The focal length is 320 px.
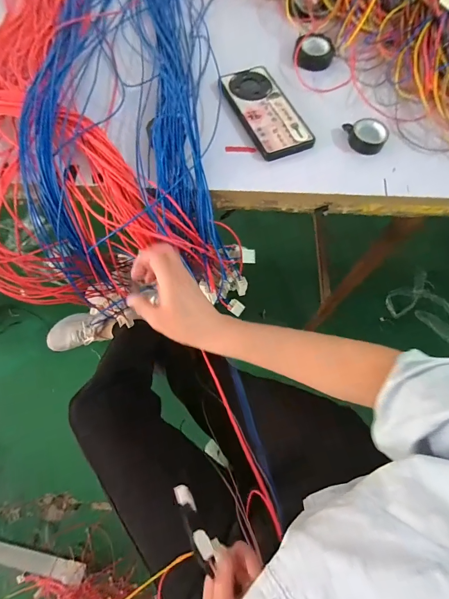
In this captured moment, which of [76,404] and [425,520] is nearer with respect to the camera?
[425,520]

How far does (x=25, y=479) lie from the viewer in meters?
0.964

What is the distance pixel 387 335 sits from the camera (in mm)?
1152

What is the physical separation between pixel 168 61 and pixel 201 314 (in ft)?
1.235

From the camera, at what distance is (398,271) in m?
1.365

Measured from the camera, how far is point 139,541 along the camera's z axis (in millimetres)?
468

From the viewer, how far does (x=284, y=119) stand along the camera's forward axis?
1.417ft

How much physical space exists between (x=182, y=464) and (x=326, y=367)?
0.304m

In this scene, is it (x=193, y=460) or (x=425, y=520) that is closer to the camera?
(x=425, y=520)

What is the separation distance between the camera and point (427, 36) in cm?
45.4

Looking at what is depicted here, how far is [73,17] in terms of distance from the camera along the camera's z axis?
0.493m

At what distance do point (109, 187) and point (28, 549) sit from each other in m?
1.028

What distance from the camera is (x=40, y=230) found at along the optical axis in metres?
0.429

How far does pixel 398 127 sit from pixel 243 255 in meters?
0.278

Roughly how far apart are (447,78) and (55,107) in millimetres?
528

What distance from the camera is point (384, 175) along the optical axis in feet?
1.374

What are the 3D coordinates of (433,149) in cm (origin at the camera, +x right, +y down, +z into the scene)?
(28.0, -20.1, 42.8)

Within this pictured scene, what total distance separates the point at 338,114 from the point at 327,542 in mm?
503

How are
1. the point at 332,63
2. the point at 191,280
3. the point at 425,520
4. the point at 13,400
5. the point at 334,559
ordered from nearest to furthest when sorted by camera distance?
the point at 425,520
the point at 334,559
the point at 191,280
the point at 332,63
the point at 13,400

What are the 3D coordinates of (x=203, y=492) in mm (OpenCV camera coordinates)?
(-34, 311, 515)

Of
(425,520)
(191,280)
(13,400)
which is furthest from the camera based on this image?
(13,400)

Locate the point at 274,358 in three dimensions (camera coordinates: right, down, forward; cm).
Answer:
(6.4, 7.5, 40.5)
